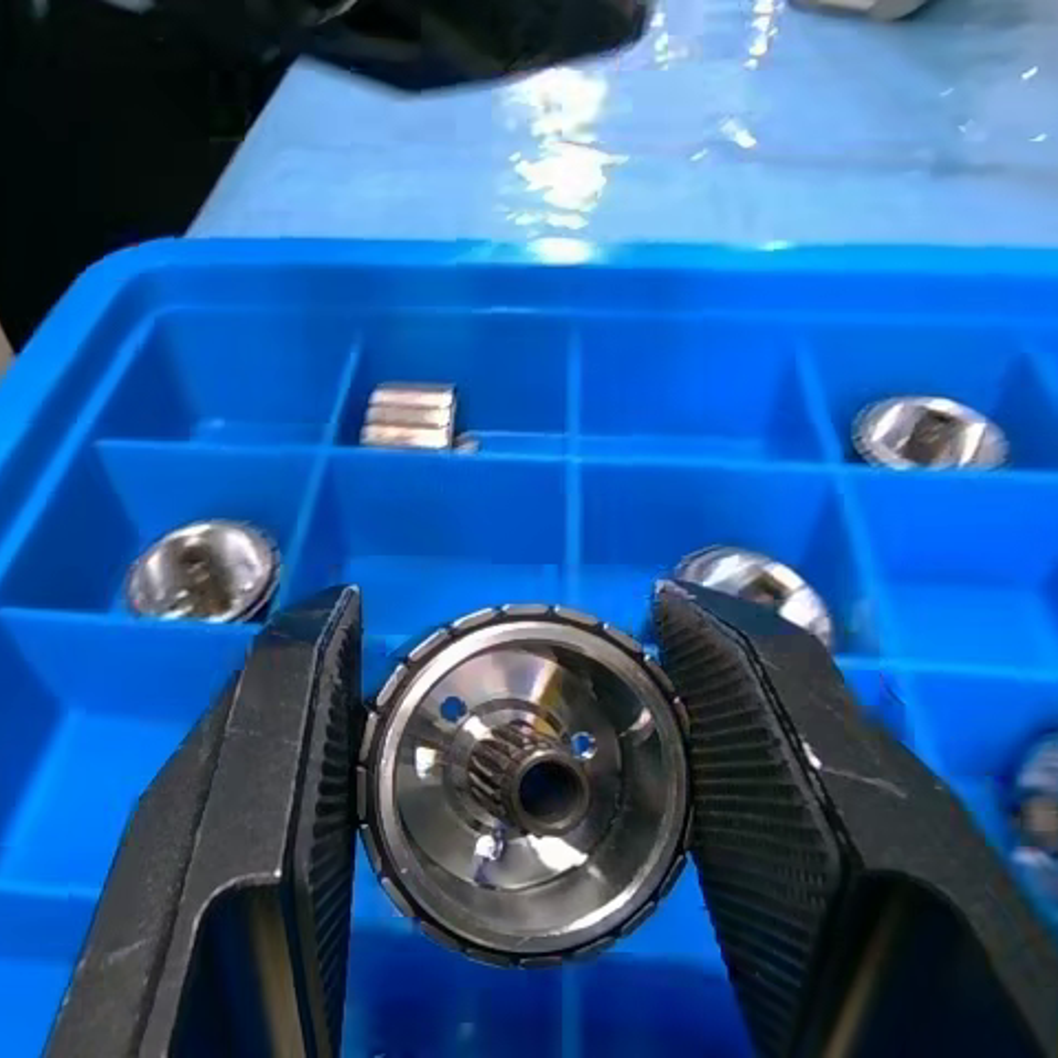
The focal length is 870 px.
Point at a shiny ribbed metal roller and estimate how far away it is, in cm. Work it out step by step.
Location: (521, 781)
Opposite edges: (524, 607), (524, 964)
Size in pixels = 964 - 607 = 357 px
Physical size ~ 3.4 cm
Depth = focal length * physical size / size in pixels = 870 * 3.4 / 357 = 8.3 cm
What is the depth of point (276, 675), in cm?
7.7
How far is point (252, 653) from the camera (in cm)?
8.1
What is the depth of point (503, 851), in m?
0.086
